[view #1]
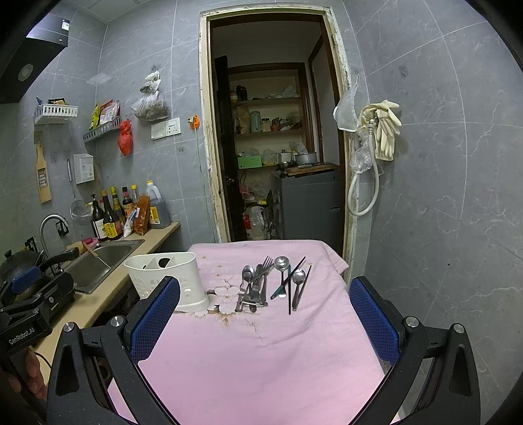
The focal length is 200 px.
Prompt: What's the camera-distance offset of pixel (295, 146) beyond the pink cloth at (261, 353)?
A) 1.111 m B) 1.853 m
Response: B)

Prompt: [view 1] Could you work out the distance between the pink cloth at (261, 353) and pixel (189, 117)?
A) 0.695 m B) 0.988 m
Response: B)

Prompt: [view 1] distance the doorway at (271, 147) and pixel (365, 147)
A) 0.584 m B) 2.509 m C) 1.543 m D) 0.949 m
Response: C)

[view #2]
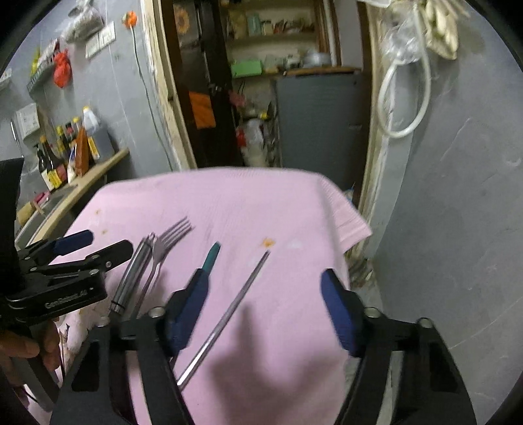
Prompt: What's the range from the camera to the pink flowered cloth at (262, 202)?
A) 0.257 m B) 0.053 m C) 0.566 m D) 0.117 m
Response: A)

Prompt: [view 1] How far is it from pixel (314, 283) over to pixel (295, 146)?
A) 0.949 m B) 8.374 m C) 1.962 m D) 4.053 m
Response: C)

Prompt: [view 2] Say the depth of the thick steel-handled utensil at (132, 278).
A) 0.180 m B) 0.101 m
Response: A)

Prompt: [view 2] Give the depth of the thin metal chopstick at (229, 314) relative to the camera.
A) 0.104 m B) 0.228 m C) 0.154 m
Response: C)

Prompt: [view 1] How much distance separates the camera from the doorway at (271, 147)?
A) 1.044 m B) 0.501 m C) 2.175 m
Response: C)

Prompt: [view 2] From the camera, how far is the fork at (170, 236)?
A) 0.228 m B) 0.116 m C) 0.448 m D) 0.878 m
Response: A)

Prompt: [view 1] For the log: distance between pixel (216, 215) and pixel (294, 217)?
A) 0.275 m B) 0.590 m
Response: B)

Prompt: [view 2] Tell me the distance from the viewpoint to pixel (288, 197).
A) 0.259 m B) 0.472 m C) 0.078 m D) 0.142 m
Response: A)

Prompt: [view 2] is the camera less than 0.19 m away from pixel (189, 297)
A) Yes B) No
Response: A)

